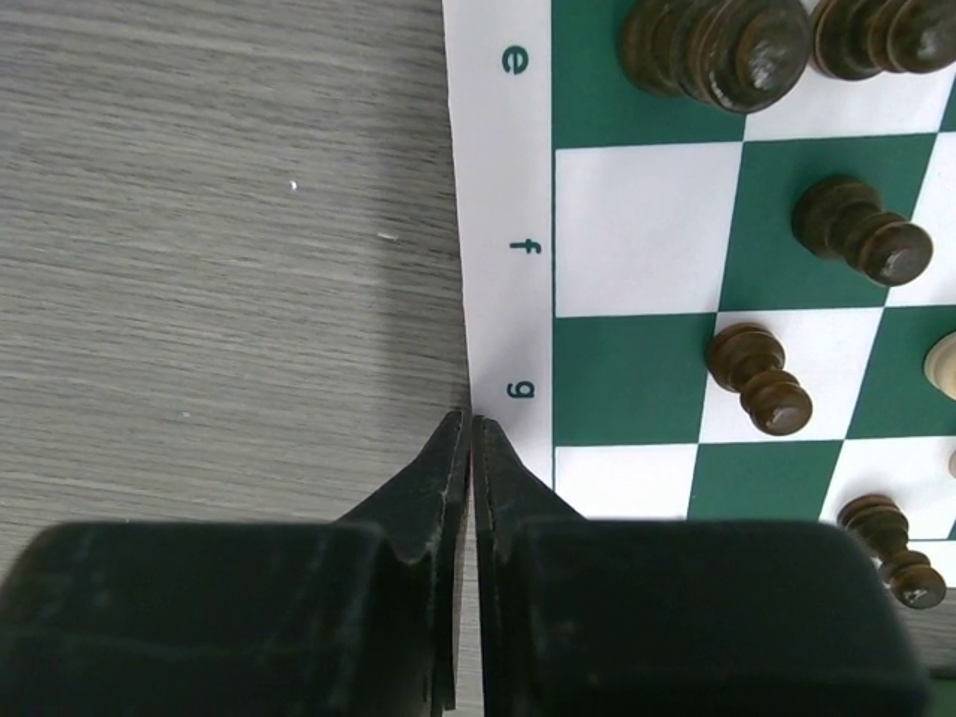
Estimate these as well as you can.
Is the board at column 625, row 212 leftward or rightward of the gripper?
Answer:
From what I can see, right.
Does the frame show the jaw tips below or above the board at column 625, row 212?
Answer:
In the frame, the jaw tips are below the board at column 625, row 212.
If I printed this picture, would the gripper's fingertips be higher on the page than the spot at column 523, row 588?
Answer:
Yes.
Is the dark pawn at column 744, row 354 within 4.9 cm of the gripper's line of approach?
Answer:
No.
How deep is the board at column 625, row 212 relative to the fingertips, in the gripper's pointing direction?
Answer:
Approx. 1.9 cm.
